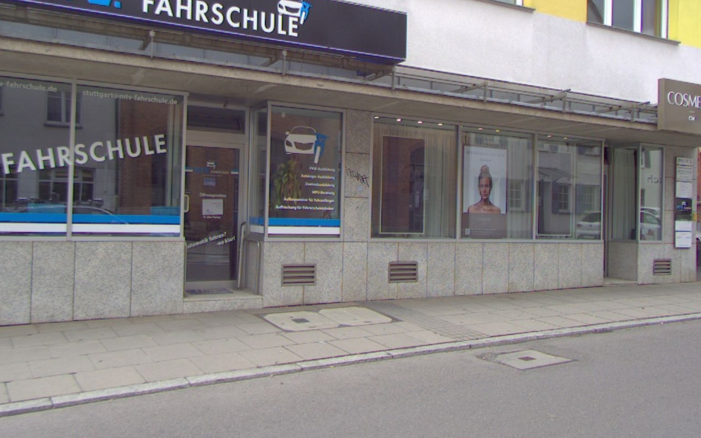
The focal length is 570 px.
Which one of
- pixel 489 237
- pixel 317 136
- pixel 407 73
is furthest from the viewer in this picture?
pixel 489 237

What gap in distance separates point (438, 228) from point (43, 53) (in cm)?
662

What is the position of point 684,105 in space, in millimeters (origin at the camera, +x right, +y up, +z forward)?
(5522, 1831, 10036)

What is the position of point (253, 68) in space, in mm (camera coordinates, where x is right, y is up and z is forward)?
(-1107, 1646, 6397)

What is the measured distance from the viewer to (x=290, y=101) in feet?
25.5

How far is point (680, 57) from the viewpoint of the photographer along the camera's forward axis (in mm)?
11747

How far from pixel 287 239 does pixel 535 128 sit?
490 centimetres

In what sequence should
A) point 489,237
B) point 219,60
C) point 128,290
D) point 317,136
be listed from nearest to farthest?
point 219,60 → point 128,290 → point 317,136 → point 489,237

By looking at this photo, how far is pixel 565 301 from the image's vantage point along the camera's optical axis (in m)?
8.79

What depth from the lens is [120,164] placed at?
12.5 meters

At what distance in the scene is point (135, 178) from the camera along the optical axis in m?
12.7

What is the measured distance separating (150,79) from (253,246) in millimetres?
2451

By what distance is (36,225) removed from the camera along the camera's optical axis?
622cm

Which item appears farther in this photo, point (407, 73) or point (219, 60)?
point (407, 73)

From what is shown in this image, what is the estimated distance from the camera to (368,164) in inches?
356

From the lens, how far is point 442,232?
9.93 metres

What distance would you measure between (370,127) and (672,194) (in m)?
6.67

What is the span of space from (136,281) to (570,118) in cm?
683

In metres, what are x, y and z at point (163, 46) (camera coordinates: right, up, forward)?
(-2.33, 2.06, 6.87)

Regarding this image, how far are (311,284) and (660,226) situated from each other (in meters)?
7.52

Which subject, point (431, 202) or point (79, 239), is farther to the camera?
point (431, 202)

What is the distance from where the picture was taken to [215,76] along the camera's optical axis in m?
6.36
